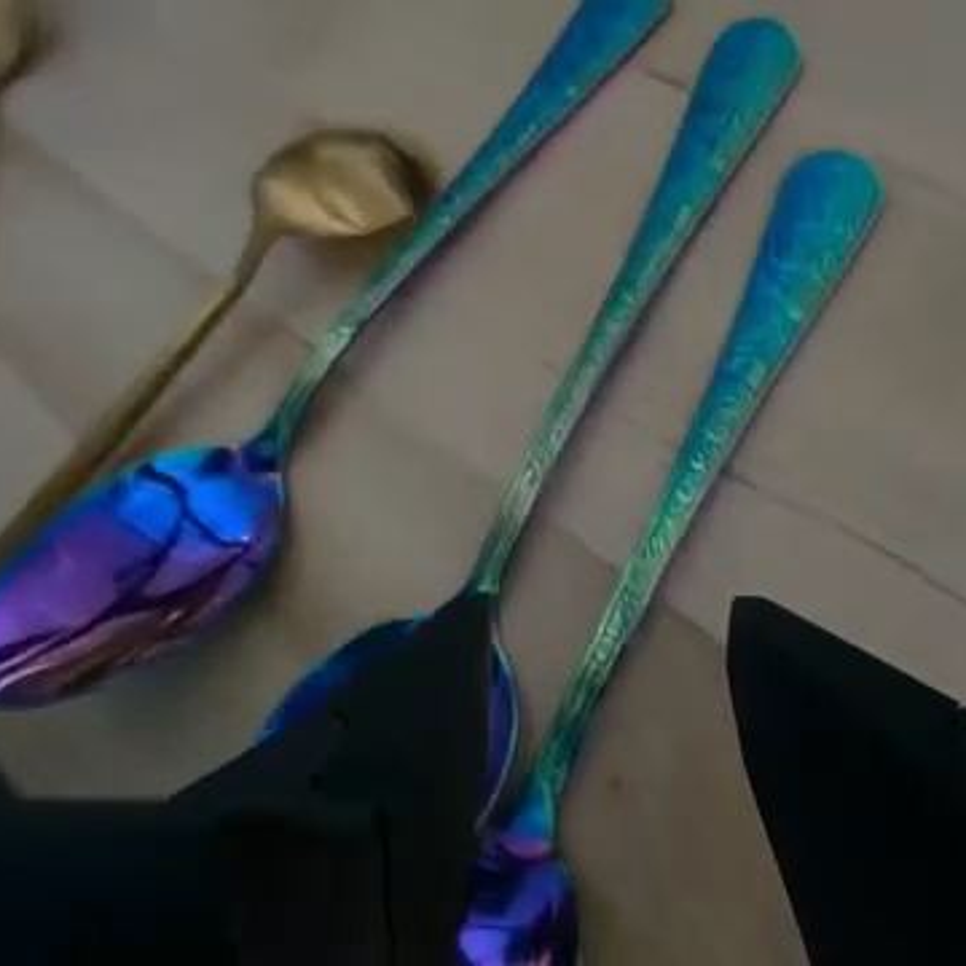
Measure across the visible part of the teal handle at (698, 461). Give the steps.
Actual size ~ 13.8 cm
Opposite edges: (520, 819), (851, 156)
Size in pixels = sqrt((851 - 520)**2 + (819 - 156)**2) = 741 px
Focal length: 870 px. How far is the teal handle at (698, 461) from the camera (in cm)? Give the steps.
Depth = focal length * actual size / size in pixels = 870 * 13.8 / 741 = 16.2 cm
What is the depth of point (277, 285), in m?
0.19
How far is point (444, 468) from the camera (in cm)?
17.1
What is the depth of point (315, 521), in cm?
17.3
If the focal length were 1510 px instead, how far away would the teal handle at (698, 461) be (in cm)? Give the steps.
Depth = focal length * actual size / size in pixels = 1510 * 13.8 / 741 = 28.1 cm
